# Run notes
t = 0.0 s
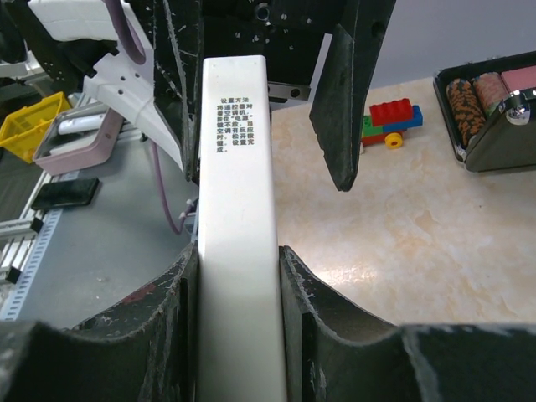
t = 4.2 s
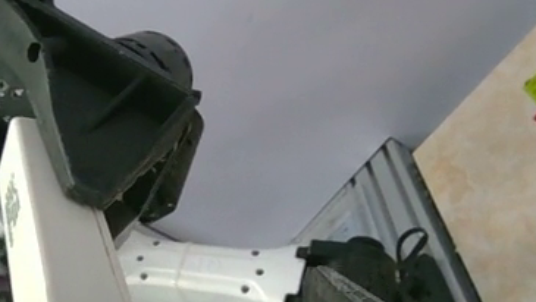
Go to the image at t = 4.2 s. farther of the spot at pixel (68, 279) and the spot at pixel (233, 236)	spot at pixel (233, 236)
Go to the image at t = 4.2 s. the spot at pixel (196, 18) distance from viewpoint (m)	0.737
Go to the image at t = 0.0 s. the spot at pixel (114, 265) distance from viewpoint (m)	0.652
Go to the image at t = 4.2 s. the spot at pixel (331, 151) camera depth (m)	0.846
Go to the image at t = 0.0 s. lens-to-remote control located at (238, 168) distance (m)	0.139
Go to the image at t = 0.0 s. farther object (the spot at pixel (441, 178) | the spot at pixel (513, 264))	spot at pixel (441, 178)
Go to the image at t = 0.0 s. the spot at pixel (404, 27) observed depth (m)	0.694
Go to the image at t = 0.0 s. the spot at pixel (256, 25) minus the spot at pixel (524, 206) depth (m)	-0.318
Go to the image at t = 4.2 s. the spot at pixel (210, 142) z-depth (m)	0.826
